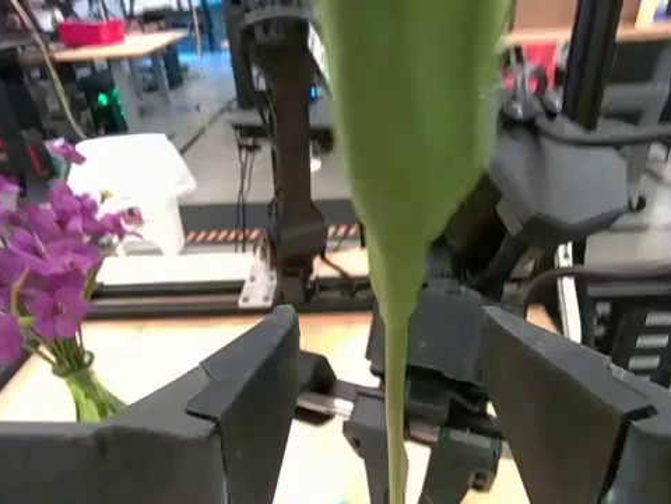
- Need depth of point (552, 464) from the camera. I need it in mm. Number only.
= 73
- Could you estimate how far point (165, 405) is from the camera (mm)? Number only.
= 64
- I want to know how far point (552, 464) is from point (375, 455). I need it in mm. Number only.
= 151
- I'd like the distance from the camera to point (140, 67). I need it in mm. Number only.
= 4922
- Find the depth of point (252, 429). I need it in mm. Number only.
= 72
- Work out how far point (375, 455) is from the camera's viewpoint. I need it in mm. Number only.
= 210
